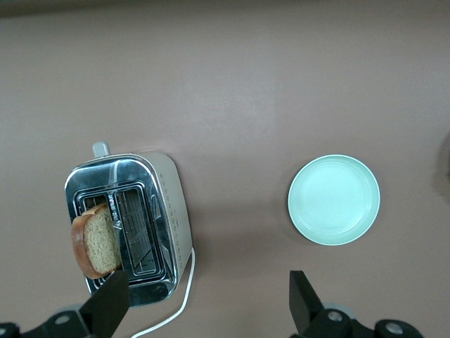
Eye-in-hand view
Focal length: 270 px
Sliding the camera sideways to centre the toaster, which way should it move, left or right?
left
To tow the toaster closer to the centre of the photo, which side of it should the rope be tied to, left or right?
right
